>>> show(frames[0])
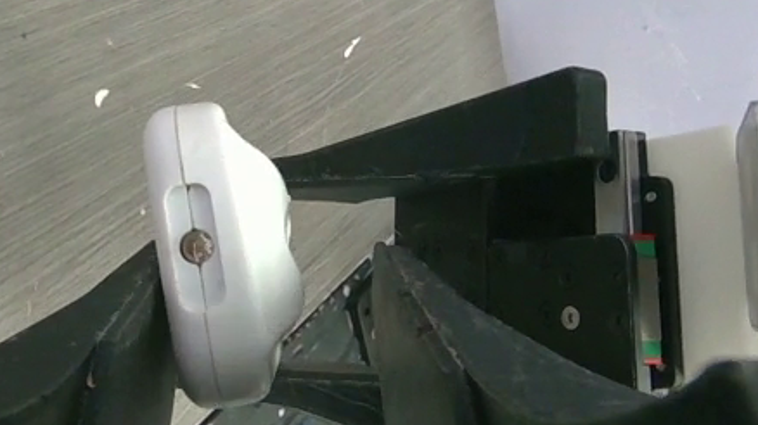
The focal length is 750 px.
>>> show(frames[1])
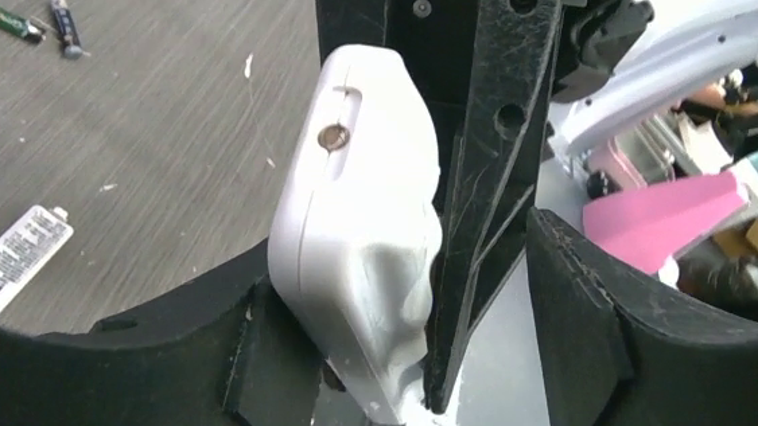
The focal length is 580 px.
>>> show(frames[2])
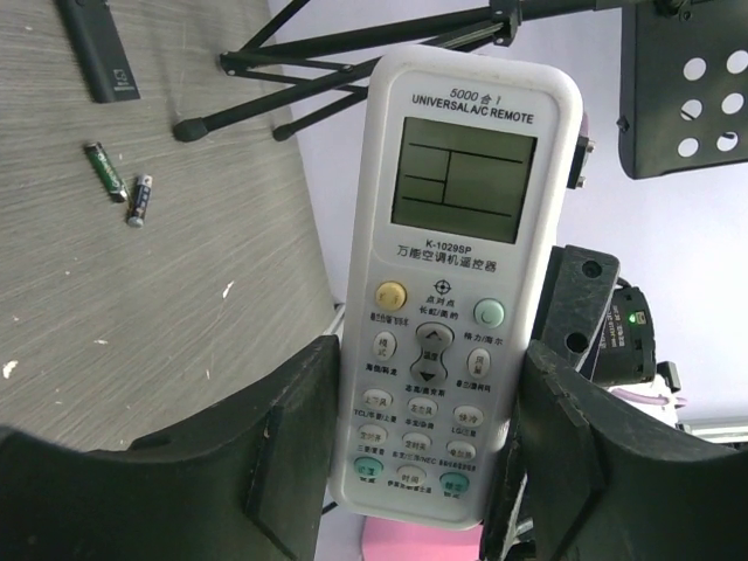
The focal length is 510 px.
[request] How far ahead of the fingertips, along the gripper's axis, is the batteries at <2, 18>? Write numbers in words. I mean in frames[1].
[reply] Eight inches.
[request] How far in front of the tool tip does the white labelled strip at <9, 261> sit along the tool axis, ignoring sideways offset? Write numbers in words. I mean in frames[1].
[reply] Two inches.
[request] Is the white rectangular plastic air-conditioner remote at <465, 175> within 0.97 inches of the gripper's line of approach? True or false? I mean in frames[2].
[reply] False.
